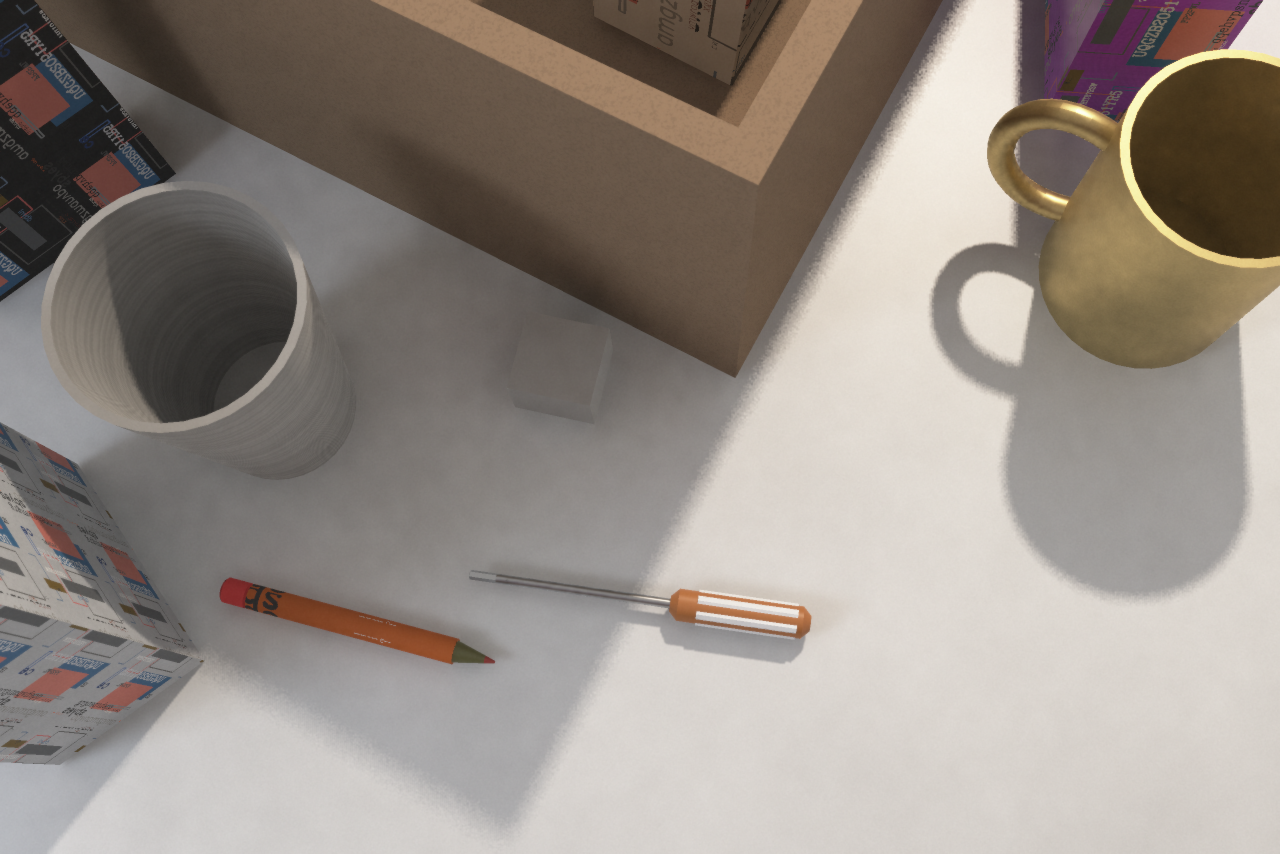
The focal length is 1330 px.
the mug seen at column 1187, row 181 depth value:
51 cm
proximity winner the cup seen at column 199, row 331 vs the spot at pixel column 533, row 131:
the spot at pixel column 533, row 131
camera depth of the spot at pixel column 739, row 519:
50 cm
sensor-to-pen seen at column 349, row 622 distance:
49 cm
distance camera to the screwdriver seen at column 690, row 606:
48 cm
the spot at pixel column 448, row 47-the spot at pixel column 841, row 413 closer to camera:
the spot at pixel column 448, row 47
